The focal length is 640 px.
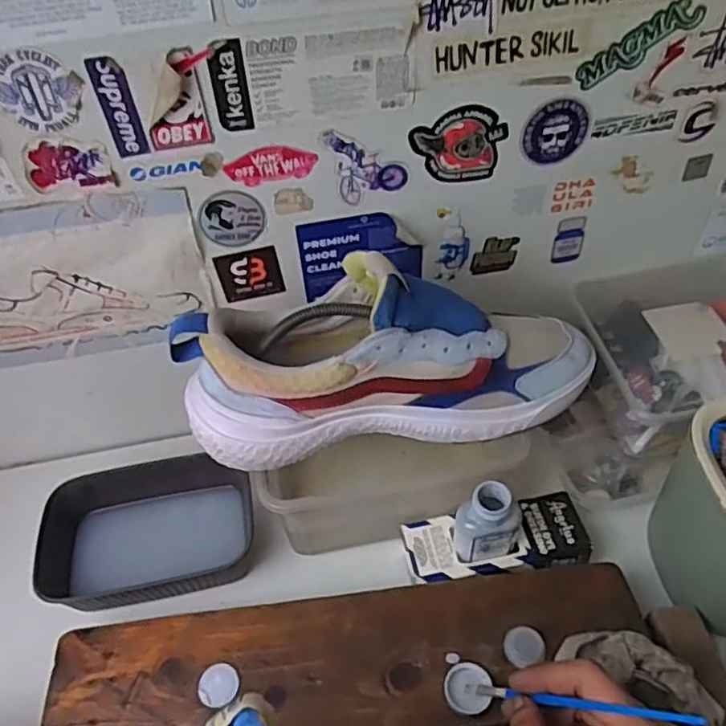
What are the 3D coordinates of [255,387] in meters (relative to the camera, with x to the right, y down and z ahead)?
(-0.071, 0.016, 0.424)

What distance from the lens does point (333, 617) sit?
0.46 metres

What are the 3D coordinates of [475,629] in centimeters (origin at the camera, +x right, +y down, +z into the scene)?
(8.0, 18.8, 45.1)

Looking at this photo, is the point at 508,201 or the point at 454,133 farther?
the point at 508,201

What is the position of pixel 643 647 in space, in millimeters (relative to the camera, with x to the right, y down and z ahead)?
(177, 180, 403)

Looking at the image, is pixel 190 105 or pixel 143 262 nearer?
pixel 190 105

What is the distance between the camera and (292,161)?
44.9 centimetres

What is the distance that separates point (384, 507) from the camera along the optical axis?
20.48 inches

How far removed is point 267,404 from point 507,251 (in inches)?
9.81

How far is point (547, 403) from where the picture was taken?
0.47 meters

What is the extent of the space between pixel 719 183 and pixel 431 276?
25.4 cm

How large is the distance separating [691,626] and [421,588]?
187 millimetres

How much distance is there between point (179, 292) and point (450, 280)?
227 mm

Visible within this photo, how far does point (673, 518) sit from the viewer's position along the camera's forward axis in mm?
486

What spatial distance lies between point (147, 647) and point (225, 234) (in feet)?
1.00

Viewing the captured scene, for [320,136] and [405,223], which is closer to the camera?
[320,136]

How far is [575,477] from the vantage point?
566mm

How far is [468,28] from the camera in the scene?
403mm

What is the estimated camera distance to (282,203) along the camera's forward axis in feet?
1.54

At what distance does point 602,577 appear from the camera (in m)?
0.47

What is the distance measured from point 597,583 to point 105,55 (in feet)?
1.56

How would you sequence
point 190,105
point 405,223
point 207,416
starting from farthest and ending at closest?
point 405,223
point 207,416
point 190,105

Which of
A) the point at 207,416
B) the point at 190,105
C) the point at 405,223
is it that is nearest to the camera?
the point at 190,105
